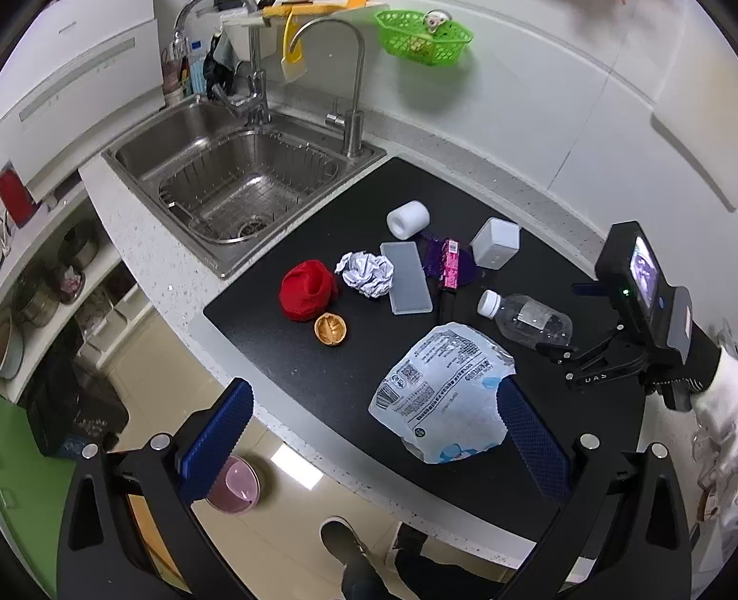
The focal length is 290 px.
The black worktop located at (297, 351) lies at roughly 0.313 metres from the camera.
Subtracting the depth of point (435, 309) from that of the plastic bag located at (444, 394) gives -0.092 metres.
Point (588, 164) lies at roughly 0.350 metres from the camera.
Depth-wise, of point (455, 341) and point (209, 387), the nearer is point (455, 341).
